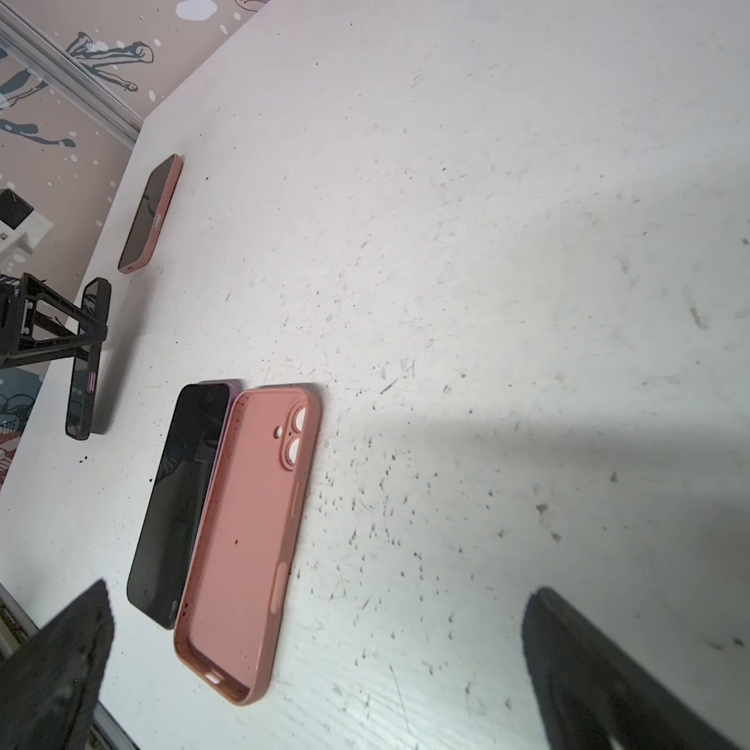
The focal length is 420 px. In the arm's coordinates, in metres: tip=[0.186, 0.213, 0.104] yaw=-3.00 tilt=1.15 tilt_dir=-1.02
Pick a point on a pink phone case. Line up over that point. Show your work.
Pink phone case: pixel (230, 613)
Spot straight below the gripper: (481, 615)
Offset right in the picture ~ -0.138 m
Offset up in the picture ~ 0.003 m
Picture right, in the arm's axes = (cos(yaw), sin(yaw)) = (cos(-3.00), sin(-3.00)) = (-0.990, -0.141)
Picture up, in the arm's axes = (-sin(yaw), cos(yaw)) = (0.141, -0.990)
Move = offset right * picture right + offset up * picture up = -0.138 * (-0.990, -0.141) + 0.003 * (0.141, -0.990) = (0.137, 0.016) m
Target = tip + move = (0.186, 0.213) + (0.137, 0.016) = (0.323, 0.229) m
Length of the move = sqrt(0.137**2 + 0.016**2) = 0.138 m
Lined up before moving (within 0.02 m)? 0.138 >= 0.02, so no
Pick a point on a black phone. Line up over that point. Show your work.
Black phone: pixel (205, 399)
Spot straight below the gripper: (481, 615)
Offset right in the picture ~ -0.170 m
Offset up in the picture ~ 0.132 m
Picture right, in the arm's axes = (cos(yaw), sin(yaw)) = (cos(-3.00), sin(-3.00)) = (-0.990, -0.141)
Picture up, in the arm's axes = (-sin(yaw), cos(yaw)) = (0.141, -0.990)
Move = offset right * picture right + offset up * picture up = -0.170 * (-0.990, -0.141) + 0.132 * (0.141, -0.990) = (0.187, -0.107) m
Target = tip + move = (0.186, 0.213) + (0.187, -0.107) = (0.373, 0.106) m
Length of the move = sqrt(0.187**2 + (-0.107)**2) = 0.215 m
Lined up before moving (within 0.02 m)? 0.215 >= 0.02, so no
